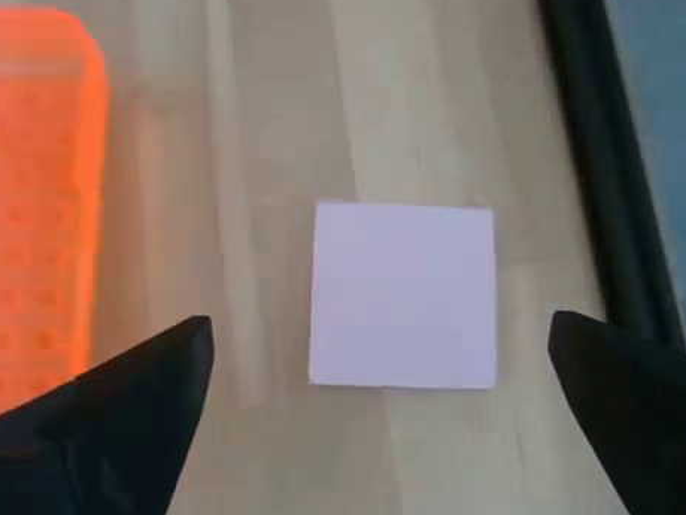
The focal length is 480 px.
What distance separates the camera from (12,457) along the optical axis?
0.05m

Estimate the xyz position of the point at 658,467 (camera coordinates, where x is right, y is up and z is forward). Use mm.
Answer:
(50, -34, 77)

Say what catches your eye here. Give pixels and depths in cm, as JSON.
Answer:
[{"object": "eraser", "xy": [404, 294], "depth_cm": 20.6}]

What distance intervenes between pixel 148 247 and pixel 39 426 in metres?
0.16

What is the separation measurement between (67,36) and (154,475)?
20.7 centimetres

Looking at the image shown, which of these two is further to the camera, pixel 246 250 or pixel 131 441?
pixel 246 250

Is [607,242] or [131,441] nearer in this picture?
[131,441]

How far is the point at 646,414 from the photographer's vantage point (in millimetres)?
79

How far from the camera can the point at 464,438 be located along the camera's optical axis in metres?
0.20

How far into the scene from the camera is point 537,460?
198 mm

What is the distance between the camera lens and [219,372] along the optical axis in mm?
200

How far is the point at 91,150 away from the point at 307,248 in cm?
10.4

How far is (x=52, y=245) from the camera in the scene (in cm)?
20.3

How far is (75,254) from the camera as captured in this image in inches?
7.97

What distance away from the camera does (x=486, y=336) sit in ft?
0.67

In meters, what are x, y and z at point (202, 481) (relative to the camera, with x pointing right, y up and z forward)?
(-0.057, -0.090, 0.192)

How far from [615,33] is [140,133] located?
0.22m

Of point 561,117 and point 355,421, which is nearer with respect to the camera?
point 355,421
